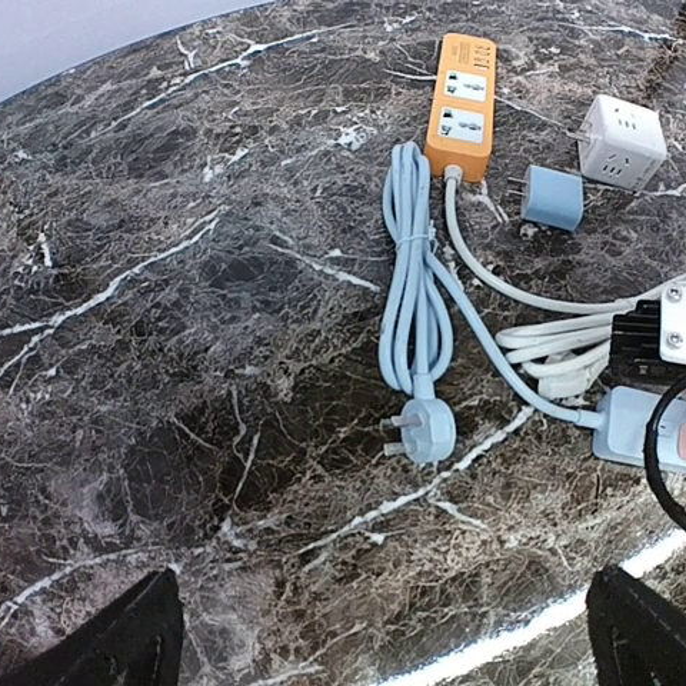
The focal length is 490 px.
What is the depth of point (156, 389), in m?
0.296
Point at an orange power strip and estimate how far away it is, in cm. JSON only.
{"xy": [459, 136], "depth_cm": 34.0}
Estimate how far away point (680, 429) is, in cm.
26.8
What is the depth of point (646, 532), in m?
0.276
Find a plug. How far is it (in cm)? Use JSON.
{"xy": [425, 422], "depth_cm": 26.3}
